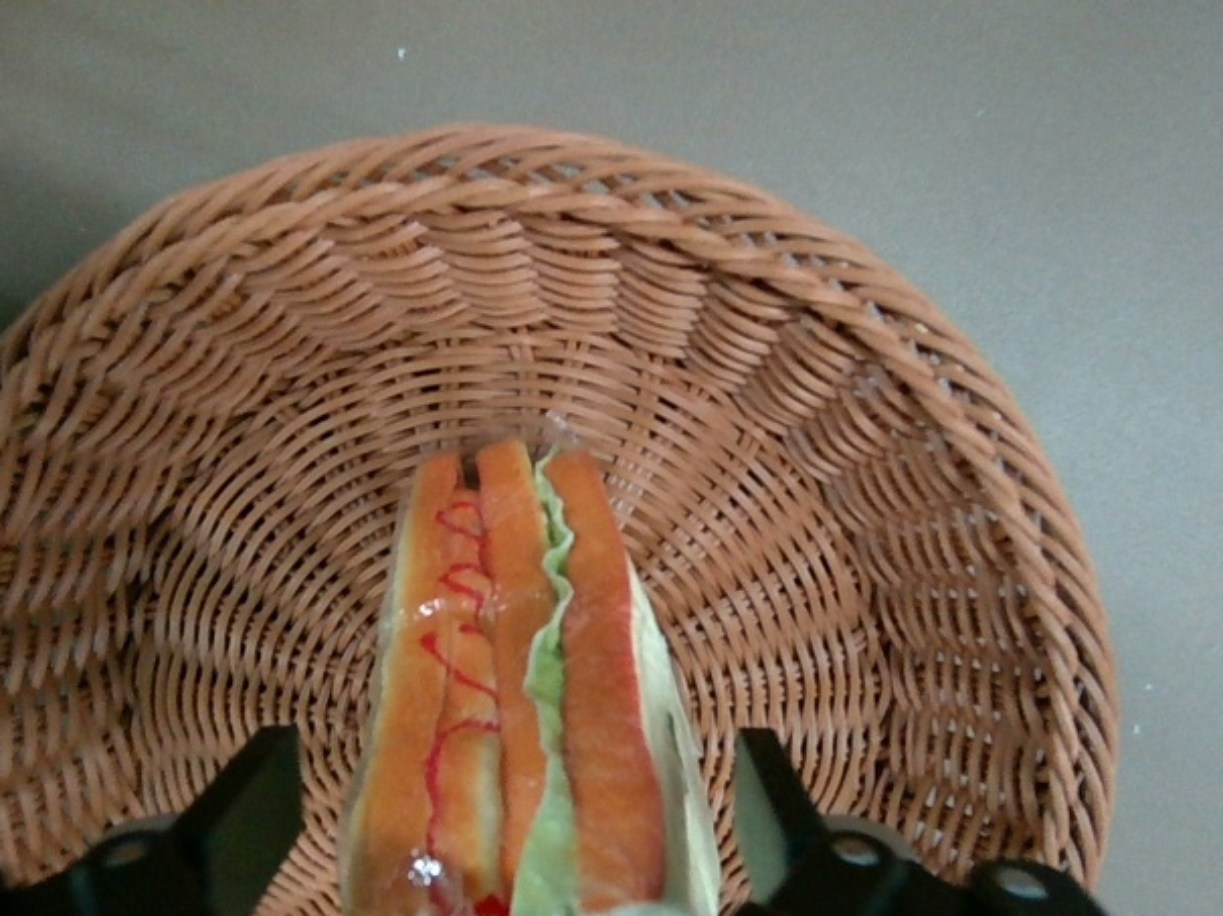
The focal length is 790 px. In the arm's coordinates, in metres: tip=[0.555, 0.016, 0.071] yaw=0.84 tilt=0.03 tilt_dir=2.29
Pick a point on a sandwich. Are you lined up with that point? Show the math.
Sandwich: at (516, 688)
Where the gripper would land: (523, 746)
Gap right in the image ≈ 0.001 m
Gap up in the image ≈ 0.024 m
Image right, in the arm's axes = (cos(yaw), sin(yaw)) = (cos(0.84), sin(0.84)) = (0.667, 0.745)
Image up, in the arm's axes = (-sin(yaw), cos(yaw)) = (-0.745, 0.667)
Move = gap right * image right + gap up * image up = 0.001 * (0.667, 0.745) + 0.024 * (-0.745, 0.667) = (-0.017, 0.017) m
Target = tip + move = (0.555, 0.016) + (-0.017, 0.017) = (0.538, 0.033) m
Distance to move = sqrt((-0.017)^2 + 0.017^2) = 0.024 m
Lined up (within 0.02 m)? 0.024 >= 0.02, so no
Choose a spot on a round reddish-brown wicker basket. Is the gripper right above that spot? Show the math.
Round reddish-brown wicker basket: at (839, 506)
Where the gripper would land: (523, 746)
Gap right in the image ≈ 0.082 m
Gap up in the image ≈ 0.042 m
Image right, in the arm's axes = (cos(yaw), sin(yaw)) = (cos(0.84), sin(0.84)) = (0.667, 0.745)
Image up, in the arm's axes = (-sin(yaw), cos(yaw)) = (-0.745, 0.667)
Move = gap right * image right + gap up * image up = 0.082 * (0.667, 0.745) + 0.042 * (-0.745, 0.667) = (0.023, 0.089) m
Target = tip + move = (0.555, 0.016) + (0.023, 0.089) = (0.578, 0.105) m
Distance to move = sqrt(0.023^2 + 0.089^2) = 0.092 m
Lined up (within 0.02 m)? 0.092 >= 0.02, so no
